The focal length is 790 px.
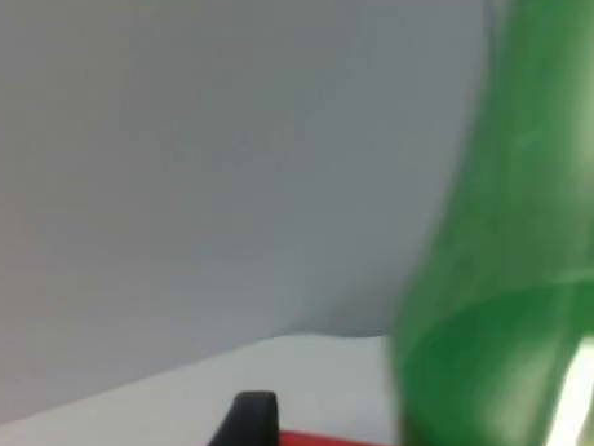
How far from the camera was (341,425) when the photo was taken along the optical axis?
333mm

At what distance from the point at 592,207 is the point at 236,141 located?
20.9 cm

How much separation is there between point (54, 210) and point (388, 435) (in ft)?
0.54

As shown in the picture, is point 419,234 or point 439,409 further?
point 419,234

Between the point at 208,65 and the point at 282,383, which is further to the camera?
the point at 282,383

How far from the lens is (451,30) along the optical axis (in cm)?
36.5

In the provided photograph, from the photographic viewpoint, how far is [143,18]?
31.0cm

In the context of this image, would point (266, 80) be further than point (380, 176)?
No

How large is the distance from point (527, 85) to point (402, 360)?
15.1cm

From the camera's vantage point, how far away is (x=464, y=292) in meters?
0.41

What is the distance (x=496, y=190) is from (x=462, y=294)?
0.06 metres

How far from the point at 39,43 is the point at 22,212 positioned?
69 millimetres

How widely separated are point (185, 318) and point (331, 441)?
0.10 meters

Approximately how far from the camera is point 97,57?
1.014 ft

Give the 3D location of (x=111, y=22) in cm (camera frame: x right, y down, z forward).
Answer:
(-7.1, -7.7, 30.6)

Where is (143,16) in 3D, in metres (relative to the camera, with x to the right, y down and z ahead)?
(-0.059, -0.080, 0.310)

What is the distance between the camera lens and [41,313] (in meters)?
0.34

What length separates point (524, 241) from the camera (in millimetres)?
423

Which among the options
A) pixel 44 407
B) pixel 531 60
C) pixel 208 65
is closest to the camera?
pixel 208 65

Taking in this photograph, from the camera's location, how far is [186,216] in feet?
1.15

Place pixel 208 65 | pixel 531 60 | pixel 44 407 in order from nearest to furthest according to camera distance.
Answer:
1. pixel 208 65
2. pixel 44 407
3. pixel 531 60

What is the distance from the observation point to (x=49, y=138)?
31.5 cm

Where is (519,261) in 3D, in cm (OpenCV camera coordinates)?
(11.9, 2.1, 42.3)
